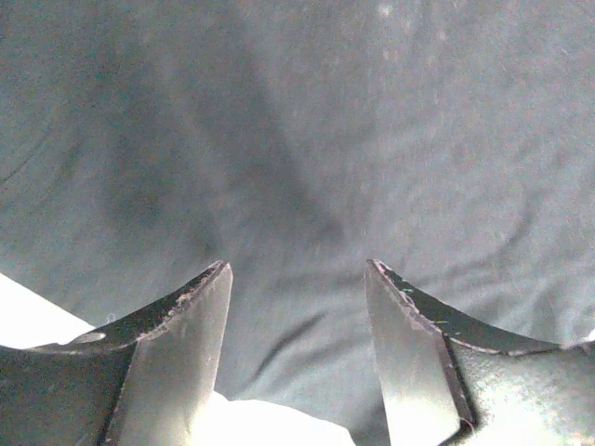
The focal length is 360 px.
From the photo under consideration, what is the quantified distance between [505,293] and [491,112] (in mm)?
106

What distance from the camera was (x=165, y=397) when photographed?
0.08 meters

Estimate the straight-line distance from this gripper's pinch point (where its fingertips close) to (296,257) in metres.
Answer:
0.02

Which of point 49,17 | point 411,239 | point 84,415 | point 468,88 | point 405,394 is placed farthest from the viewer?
point 411,239

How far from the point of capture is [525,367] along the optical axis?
45 millimetres

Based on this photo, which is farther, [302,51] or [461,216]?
[461,216]

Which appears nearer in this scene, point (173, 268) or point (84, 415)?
point (84, 415)

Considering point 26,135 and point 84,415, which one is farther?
point 26,135

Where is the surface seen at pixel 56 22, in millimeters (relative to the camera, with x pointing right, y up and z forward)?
(-80, 67, 118)

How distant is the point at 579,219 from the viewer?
18.2 cm

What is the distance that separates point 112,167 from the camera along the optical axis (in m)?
0.14

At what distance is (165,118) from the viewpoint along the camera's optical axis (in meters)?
0.14

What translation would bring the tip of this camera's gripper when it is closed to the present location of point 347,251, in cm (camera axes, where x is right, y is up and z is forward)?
(2.6, 0.5, 2.4)

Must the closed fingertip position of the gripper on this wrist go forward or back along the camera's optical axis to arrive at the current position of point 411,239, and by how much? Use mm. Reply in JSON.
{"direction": "forward", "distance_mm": 26}

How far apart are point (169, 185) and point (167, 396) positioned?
92mm

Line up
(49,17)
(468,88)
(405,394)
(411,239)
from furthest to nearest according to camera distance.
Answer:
(411,239)
(468,88)
(49,17)
(405,394)

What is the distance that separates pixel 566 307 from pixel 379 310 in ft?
0.54

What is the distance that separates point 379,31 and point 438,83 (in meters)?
0.03

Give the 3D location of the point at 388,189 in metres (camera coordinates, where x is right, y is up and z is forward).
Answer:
(0.041, 0.016, 0.163)

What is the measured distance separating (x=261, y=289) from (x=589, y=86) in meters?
0.17

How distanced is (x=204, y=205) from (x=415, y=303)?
0.322 feet

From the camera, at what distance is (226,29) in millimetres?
126

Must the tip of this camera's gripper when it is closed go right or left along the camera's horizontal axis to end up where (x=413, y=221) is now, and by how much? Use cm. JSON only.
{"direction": "right", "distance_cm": 5.7}

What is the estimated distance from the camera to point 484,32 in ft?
0.45

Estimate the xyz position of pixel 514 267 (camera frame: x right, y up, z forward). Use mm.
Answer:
(117, -23, 192)

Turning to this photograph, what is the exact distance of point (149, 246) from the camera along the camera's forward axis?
0.531ft

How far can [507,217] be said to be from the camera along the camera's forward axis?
17.6 cm
